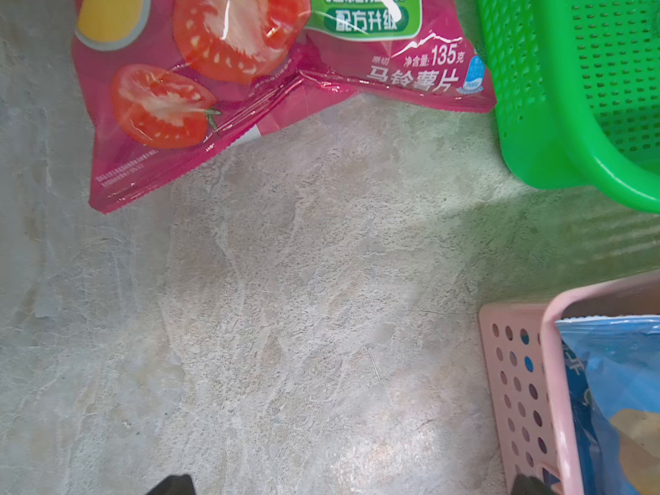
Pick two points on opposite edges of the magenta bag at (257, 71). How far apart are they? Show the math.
Real size ≈ 16.9 cm
Edge pixels: (83, 92), (473, 47)
Size in the image = √((473 − 83)² + (92 − 47)²) = 393 px
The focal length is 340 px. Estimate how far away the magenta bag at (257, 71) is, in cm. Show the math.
Depth = focal length × real size ÷ size in the image = 340 × 16.9 ÷ 393 = 14.6 cm
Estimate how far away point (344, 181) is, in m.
0.225
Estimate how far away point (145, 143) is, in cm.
15.2
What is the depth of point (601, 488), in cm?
17.2
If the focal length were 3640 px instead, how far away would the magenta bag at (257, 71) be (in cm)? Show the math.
Depth = focal length × real size ÷ size in the image = 3640 × 16.9 ÷ 393 = 156.5 cm
